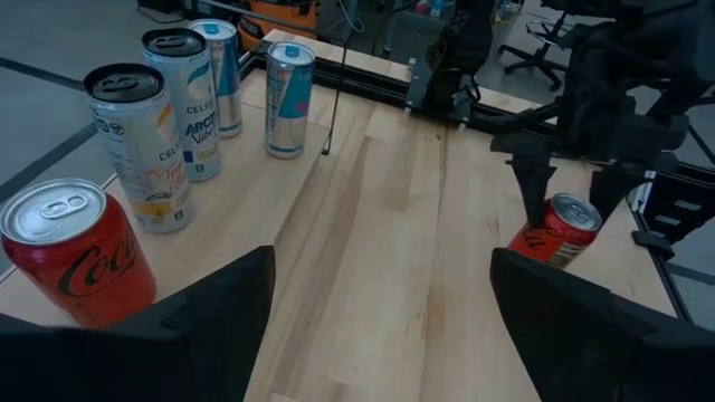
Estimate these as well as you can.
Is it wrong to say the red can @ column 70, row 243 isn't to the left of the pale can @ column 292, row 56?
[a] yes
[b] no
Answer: a
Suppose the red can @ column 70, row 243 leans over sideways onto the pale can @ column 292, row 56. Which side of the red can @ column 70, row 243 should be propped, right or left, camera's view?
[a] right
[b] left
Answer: a
